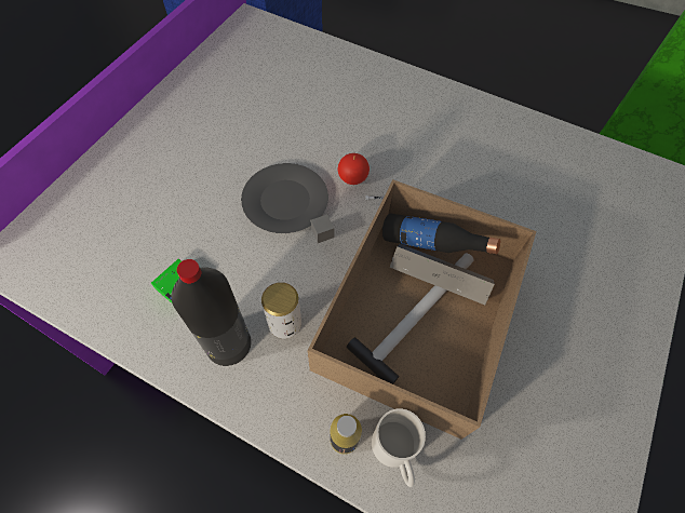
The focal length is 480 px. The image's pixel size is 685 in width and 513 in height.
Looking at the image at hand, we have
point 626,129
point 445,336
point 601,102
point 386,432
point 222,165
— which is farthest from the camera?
point 601,102

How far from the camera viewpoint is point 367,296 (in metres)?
0.987

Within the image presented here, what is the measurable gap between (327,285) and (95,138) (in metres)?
0.689

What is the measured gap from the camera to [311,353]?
0.813 meters

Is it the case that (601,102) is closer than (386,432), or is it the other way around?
(386,432)

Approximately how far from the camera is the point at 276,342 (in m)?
0.936

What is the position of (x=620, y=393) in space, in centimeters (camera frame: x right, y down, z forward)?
(52.3, 25.8, 90.6)

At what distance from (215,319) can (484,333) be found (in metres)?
0.529

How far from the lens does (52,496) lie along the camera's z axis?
4.822 feet

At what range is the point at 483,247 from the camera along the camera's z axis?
912mm

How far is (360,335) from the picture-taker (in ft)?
3.102

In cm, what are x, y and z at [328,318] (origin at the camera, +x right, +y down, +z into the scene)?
(-2.4, 11.0, 85.4)

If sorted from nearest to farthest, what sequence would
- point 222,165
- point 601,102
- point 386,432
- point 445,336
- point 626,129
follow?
1. point 386,432
2. point 445,336
3. point 222,165
4. point 626,129
5. point 601,102

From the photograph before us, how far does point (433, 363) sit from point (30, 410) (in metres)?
1.414

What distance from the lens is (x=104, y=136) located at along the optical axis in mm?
1184

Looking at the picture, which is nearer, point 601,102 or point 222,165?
point 222,165

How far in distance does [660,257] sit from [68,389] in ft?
5.843

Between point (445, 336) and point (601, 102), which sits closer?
point (445, 336)

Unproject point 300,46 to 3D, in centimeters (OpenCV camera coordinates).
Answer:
(-11.9, -59.7, 136.9)

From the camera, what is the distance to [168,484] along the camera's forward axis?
4.903 feet

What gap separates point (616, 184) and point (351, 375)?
81.5 cm

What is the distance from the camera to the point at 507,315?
858 mm

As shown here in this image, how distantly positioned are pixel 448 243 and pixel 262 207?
0.426 meters
